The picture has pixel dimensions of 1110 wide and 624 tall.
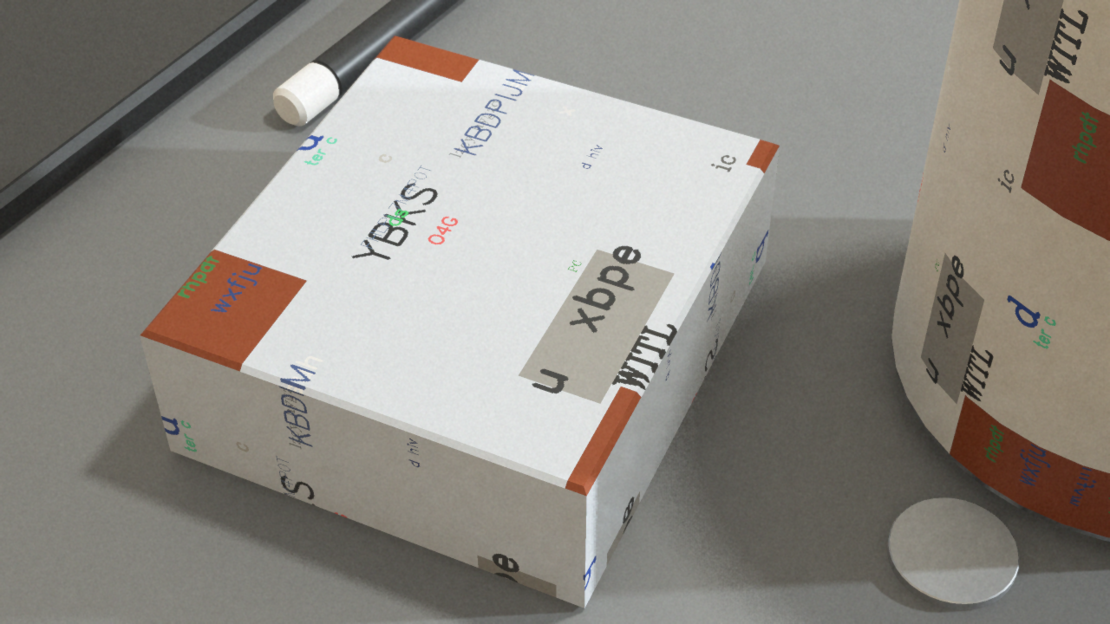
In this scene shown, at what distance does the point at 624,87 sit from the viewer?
326mm

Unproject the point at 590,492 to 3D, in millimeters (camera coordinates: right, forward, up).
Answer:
(5, 225, -24)

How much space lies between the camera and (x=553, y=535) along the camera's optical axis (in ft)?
0.766

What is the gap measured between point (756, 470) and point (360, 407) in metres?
0.066

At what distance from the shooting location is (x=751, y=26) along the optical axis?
34.0cm

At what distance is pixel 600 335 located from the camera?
0.243m

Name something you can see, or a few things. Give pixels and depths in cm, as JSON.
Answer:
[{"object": "box", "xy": [470, 312], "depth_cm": 24.6}]

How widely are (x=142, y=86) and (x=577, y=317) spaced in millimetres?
114

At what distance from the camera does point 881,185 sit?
307 millimetres

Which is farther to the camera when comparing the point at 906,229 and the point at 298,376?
the point at 906,229

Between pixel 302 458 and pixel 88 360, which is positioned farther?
pixel 88 360

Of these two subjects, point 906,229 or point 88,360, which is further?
point 906,229

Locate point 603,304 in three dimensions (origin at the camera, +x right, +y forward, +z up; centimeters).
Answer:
(0.7, 24.7, 0.1)

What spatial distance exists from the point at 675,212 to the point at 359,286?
5.0 cm

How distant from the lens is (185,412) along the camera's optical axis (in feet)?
0.831

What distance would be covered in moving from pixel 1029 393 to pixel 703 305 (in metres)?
0.050

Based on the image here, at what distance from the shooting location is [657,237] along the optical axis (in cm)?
25.7

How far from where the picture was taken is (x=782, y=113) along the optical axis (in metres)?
0.321
